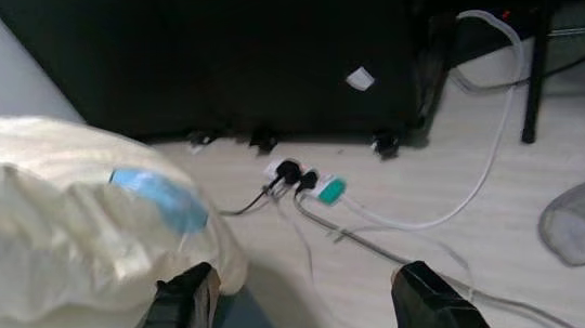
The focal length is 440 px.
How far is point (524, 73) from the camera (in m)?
0.860
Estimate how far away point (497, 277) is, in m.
0.640
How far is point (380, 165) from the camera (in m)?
0.857
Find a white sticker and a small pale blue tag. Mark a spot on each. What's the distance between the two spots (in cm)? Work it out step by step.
White sticker: at (360, 80), depth ≈ 75.4 cm
Small pale blue tag: at (184, 213), depth ≈ 35.5 cm
Difference in the image plane ≈ 33.3 cm
Depth difference = 75.4 - 35.5 = 39.9 cm
Straight-line distance = sqrt(difference in the image plane^2 + depth difference^2) = sqrt(33.3^2 + 39.9^2) = 52.0 cm
